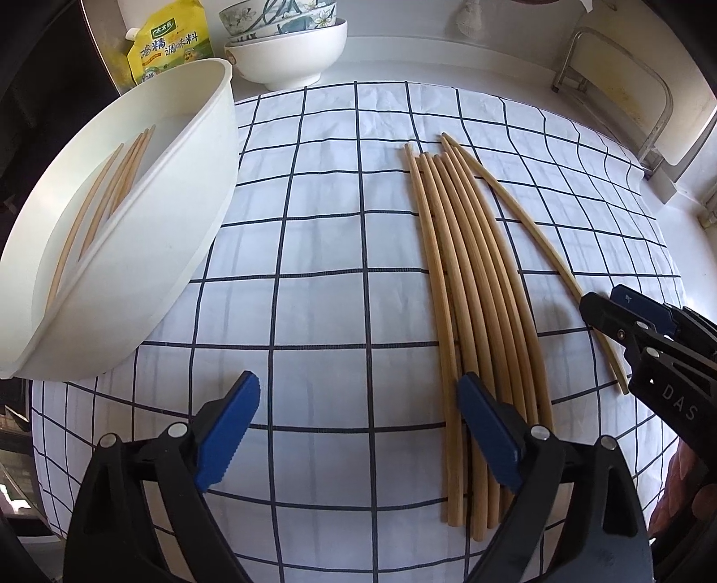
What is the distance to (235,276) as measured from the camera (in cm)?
14.5

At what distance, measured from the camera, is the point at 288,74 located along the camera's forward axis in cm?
20.0

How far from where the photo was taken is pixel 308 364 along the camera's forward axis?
0.413 feet

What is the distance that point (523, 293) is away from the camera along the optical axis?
13.5 centimetres

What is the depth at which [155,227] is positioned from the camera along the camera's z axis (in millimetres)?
87

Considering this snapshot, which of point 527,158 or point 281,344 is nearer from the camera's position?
point 281,344

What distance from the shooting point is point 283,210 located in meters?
0.161

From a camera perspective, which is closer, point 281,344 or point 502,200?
point 281,344

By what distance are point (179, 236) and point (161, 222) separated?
1.7 cm

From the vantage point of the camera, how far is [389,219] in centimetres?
15.6

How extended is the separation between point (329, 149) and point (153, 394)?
203mm

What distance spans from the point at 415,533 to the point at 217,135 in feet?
0.710

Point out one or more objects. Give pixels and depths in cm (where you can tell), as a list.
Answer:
- yellow seasoning pouch (166, 45)
- white oval basin (148, 233): 8.4 cm
- checked cloth (313, 224): 15.6 cm

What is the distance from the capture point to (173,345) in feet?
0.426

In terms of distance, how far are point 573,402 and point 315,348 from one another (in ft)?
0.491

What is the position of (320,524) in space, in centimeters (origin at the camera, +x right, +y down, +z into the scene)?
(-1.8, 10.4, 9.6)

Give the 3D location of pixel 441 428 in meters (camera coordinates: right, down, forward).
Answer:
(0.039, 0.059, 0.114)
